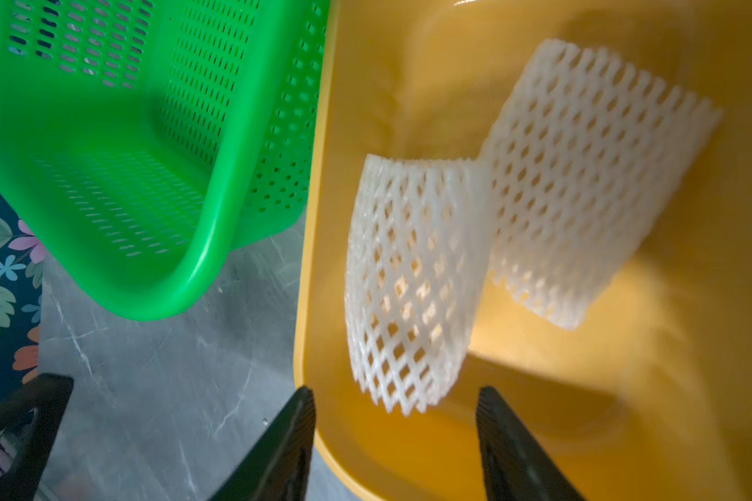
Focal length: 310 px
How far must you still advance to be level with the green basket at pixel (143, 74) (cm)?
I'd say 23 cm.

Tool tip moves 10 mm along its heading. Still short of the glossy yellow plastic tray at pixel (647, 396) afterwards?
Yes

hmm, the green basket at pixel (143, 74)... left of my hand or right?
Hmm, left.

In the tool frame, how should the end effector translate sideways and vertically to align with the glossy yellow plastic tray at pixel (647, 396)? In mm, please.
You'd move 118 mm right and 38 mm down.

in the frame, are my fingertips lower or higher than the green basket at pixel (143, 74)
In the frame, the fingertips appear lower than the green basket at pixel (143, 74).

